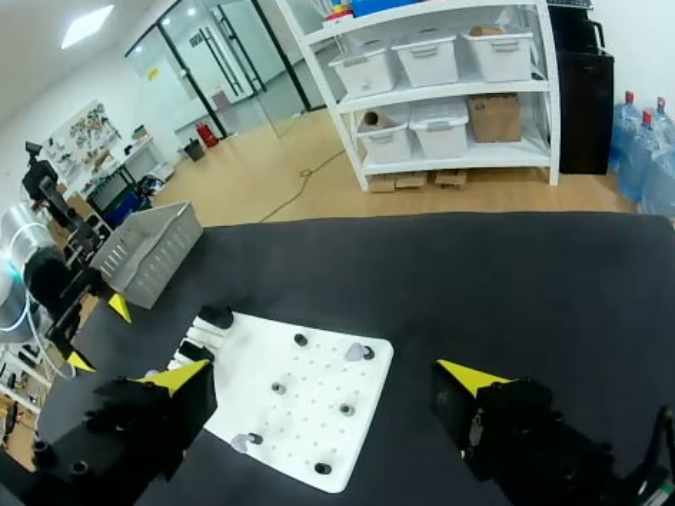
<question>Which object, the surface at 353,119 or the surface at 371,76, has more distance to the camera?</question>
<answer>the surface at 353,119</answer>
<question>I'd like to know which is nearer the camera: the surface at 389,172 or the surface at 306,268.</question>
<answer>the surface at 306,268</answer>
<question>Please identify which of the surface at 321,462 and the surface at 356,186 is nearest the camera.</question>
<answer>the surface at 321,462</answer>
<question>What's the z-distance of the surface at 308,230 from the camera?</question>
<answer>0.47 metres</answer>
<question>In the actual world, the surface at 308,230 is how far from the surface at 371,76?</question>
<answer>1.19 metres</answer>
